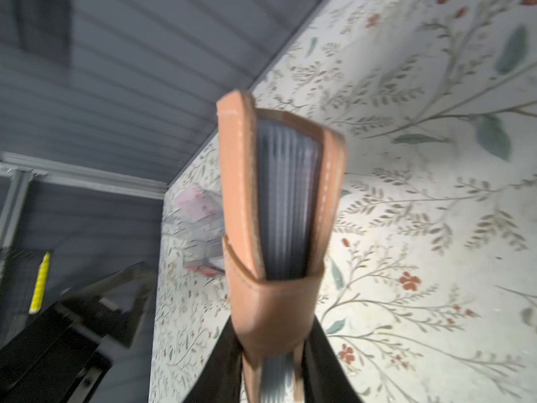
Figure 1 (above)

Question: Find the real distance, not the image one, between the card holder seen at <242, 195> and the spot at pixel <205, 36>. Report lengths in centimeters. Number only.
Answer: 42

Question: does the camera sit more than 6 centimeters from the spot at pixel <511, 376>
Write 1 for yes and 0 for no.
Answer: 1

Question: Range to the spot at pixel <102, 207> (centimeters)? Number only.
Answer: 76

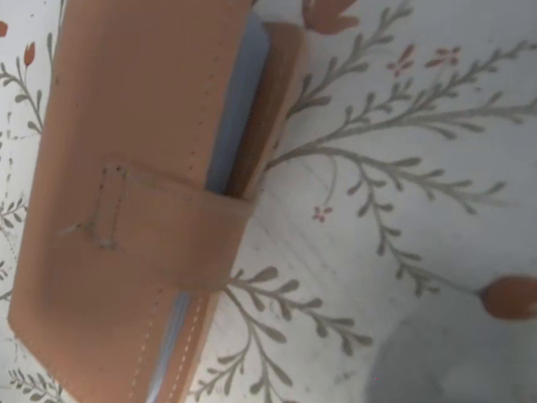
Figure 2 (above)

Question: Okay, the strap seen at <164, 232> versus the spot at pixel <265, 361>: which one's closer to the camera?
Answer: strap seen at <164, 232>

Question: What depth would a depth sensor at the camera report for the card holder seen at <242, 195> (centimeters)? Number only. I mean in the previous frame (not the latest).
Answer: 5

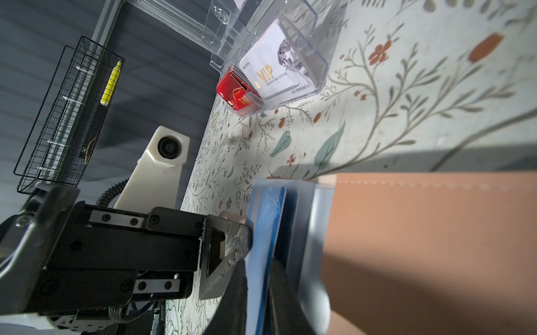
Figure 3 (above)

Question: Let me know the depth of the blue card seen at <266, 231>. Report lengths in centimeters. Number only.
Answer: 11

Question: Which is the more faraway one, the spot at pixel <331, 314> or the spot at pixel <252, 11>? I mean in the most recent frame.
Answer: spot at pixel <252, 11>

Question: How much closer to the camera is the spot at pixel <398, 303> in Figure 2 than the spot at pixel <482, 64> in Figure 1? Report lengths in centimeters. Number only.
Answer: 5

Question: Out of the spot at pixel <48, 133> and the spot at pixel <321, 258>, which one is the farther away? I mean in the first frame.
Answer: spot at pixel <48, 133>

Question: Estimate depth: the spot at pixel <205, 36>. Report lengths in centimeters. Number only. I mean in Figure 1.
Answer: 38

